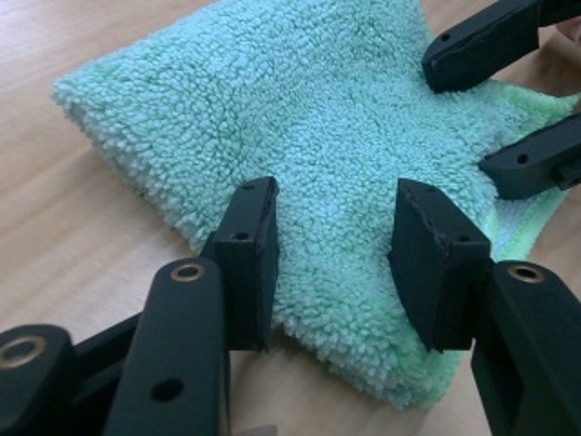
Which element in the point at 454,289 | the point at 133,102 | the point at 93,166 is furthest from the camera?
the point at 93,166

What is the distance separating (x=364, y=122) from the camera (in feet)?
0.381

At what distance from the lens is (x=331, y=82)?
4.58 inches

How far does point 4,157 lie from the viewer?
0.119 m

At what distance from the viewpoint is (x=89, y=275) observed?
106mm

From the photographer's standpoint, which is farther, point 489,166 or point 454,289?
point 489,166

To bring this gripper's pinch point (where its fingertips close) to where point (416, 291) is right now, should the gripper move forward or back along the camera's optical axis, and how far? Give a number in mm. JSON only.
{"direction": "back", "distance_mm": 25}

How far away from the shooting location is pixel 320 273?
0.093 m

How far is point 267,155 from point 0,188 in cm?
7.7

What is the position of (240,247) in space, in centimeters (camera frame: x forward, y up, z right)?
(7.2, -0.5, -0.9)

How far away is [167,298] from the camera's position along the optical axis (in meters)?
0.065

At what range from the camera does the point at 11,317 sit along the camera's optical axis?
9.9cm

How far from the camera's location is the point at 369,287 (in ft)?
0.301

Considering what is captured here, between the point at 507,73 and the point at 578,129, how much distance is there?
8.6 centimetres

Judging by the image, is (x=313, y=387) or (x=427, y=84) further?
(x=427, y=84)

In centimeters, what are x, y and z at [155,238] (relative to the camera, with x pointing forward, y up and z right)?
(11.3, -0.6, -3.8)

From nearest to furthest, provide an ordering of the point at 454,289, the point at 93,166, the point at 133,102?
the point at 454,289, the point at 133,102, the point at 93,166

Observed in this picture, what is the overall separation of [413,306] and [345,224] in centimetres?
2.7

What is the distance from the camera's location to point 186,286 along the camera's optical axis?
67 millimetres

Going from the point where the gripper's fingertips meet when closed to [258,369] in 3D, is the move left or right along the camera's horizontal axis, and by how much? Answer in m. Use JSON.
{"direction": "left", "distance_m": 0.018}

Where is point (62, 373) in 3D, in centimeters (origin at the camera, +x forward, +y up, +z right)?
(5.6, -2.2, -3.2)

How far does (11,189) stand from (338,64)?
10.1cm

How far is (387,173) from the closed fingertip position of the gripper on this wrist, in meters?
0.018

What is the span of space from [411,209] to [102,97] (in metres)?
0.075

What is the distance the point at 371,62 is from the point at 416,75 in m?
0.022

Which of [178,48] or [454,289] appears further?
[178,48]

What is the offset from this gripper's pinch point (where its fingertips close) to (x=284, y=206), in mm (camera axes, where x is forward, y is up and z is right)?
(-7, -2, -12)
